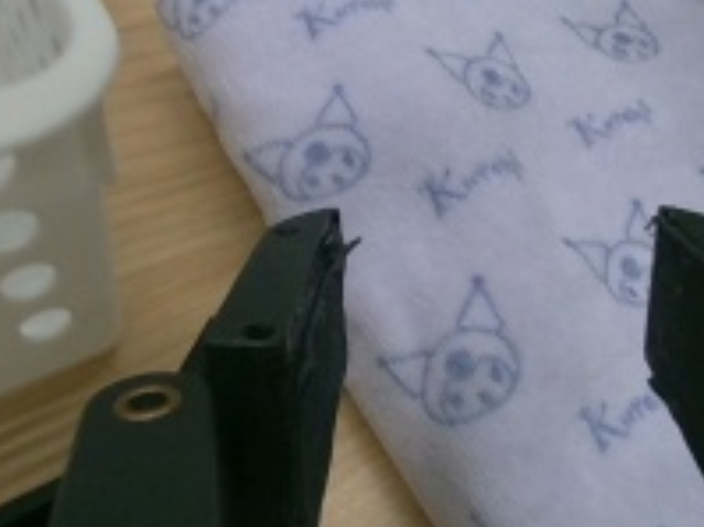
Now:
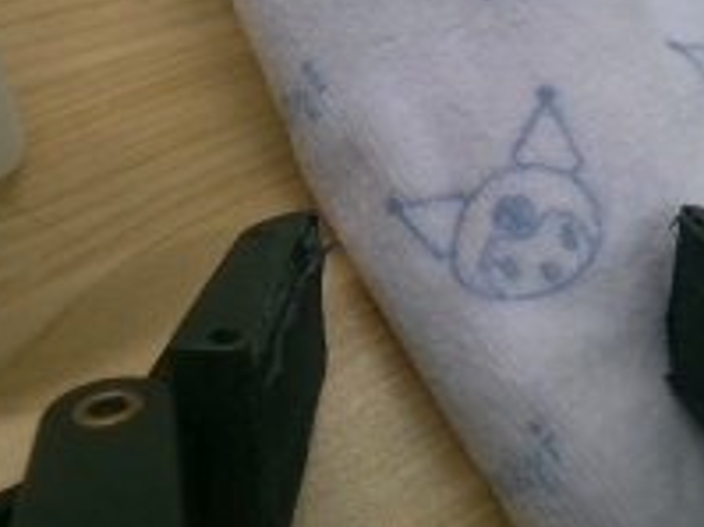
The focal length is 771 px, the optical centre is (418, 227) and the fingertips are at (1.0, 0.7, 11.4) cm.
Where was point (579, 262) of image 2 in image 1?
[504, 389]
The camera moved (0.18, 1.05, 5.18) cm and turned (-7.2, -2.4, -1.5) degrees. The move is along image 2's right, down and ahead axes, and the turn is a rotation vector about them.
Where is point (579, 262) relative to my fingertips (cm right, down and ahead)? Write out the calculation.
Same point in image 1: (504, 389)
Lens distortion: small
Corrected for the turn = (504, 389) rotated by (7.2, 2.4, 1.5) degrees = (532, 293)
Disparity in x = 532 - 579 = -47 px
Pixels from centre = 532 - 418 = 114 px
Depth = (focal length * move right - pixels from centre * move ahead) / disparity = (771 * 0.18 - 114 * 5.18) / (-47) = (138.78 - 590.52) / (-47) = -451.74 / (-47) = 9.6 cm
Right of the camera = (x - centre x) * depth / focal length = (579 - 418) * 9.6 / 771 = 2.0 cm
Down from the camera = (y - centre y) * depth / focal length = (262 - 227) * 9.6 / 771 = 0.4 cm
Offset = (right, down, depth) - fingertips = (2.0, 0.4, 9.6) - (1.0, 0.7, 11.4) = (1.0, -0.3, -1.8) cm
Between the fingers? yes
